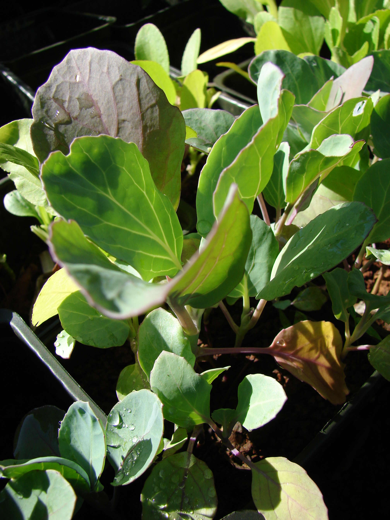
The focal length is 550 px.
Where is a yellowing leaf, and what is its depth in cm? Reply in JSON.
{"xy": [313, 357], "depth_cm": 19.2}
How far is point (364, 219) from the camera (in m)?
0.160
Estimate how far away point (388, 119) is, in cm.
20.0
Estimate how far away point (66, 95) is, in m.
0.166
